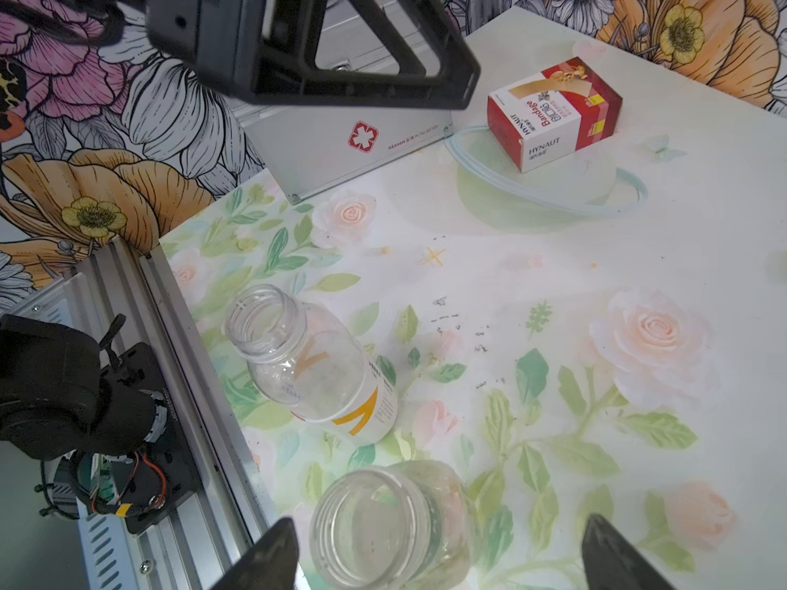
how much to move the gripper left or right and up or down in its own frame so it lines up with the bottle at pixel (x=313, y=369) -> Move the gripper 0.079 m left and 0.029 m down.
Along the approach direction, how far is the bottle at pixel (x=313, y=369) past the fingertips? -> 0.120 m along the approach axis.
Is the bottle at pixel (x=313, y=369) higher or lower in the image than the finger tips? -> In the image, the bottle at pixel (x=313, y=369) appears higher than the finger tips.
